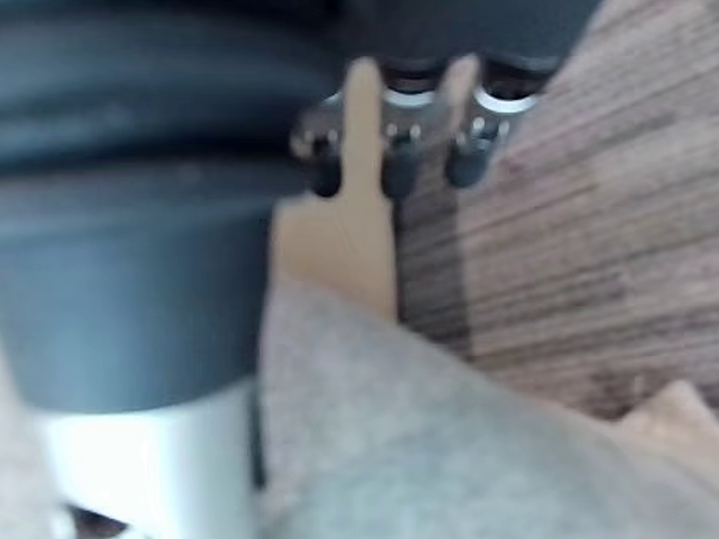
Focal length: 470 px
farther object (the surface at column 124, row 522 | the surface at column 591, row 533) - the surface at column 591, row 533
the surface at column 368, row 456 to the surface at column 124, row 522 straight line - 5.5 centimeters
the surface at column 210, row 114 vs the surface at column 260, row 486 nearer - the surface at column 210, row 114
